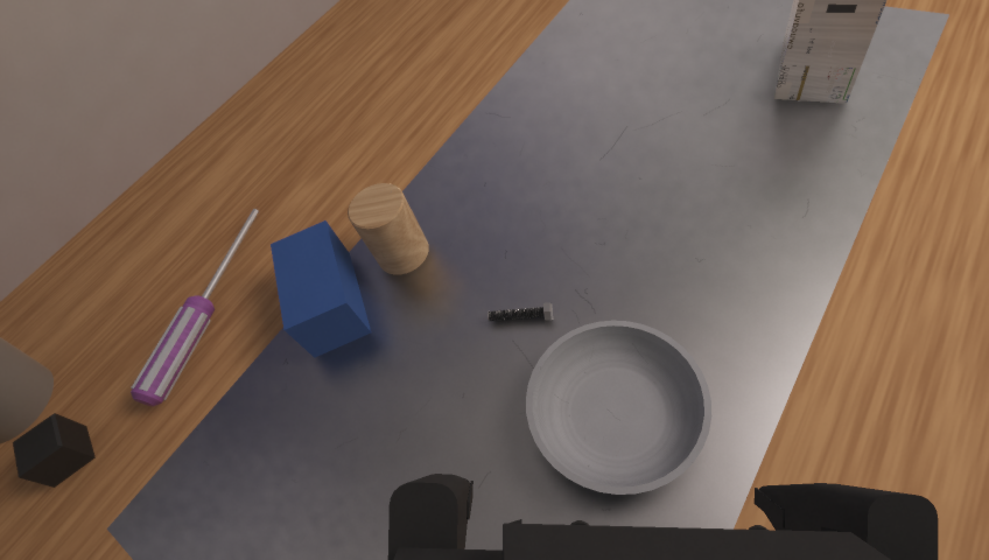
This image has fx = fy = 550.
in-plane offset from the gripper's centerline to the cylinder seen at (388,228) (cm; positive means left and down): (9, -9)
gripper move to the block seen at (318,289) (L/R, U/D, F/B) (cm; positive means left and down and forward): (13, -6, 14)
jaws-to-bowl seen at (618,407) translation (cm; count left and down and forward as positive): (-2, 0, 10)
sideways and up-down fingertip shift to the box seen at (826,48) (cm; positive means left and down): (-15, -20)
